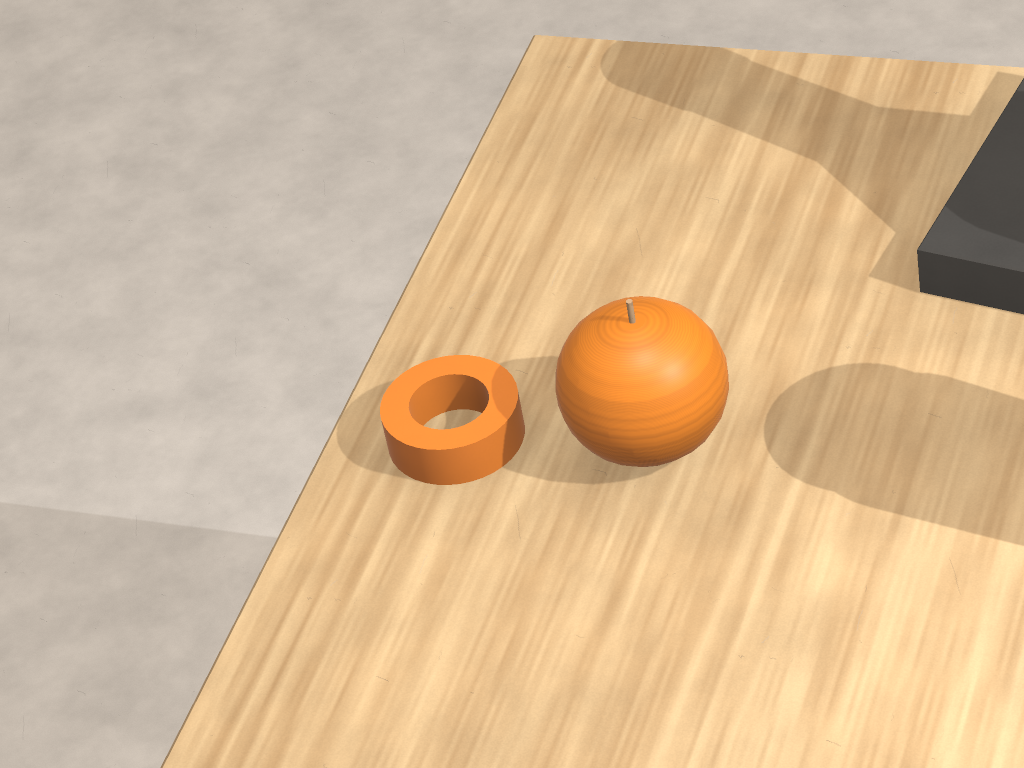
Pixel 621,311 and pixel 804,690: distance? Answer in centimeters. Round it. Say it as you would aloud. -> seventeen centimetres
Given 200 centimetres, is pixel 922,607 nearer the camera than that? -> yep
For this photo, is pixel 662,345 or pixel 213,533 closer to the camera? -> pixel 662,345
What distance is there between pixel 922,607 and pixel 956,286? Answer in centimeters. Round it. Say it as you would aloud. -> seventeen centimetres
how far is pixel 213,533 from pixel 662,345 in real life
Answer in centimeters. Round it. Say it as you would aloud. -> one hundred thirty-two centimetres
